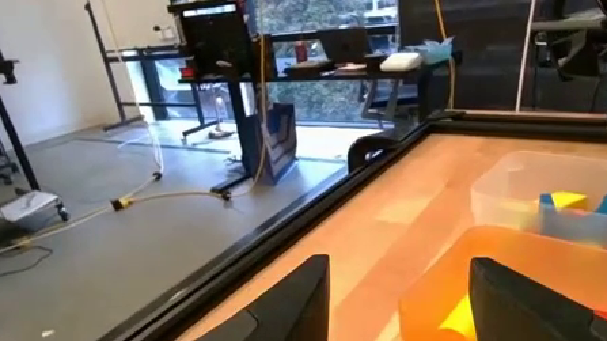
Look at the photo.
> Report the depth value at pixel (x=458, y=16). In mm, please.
It's 3115 mm away.
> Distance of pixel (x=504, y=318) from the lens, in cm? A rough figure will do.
Its depth is about 8 cm.
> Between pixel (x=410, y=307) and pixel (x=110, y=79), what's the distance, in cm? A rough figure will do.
roughly 502 cm
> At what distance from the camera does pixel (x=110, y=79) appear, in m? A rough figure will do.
About 4.75 m from the camera.
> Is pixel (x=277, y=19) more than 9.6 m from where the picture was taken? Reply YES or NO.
NO.
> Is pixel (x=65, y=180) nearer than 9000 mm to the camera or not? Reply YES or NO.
YES.
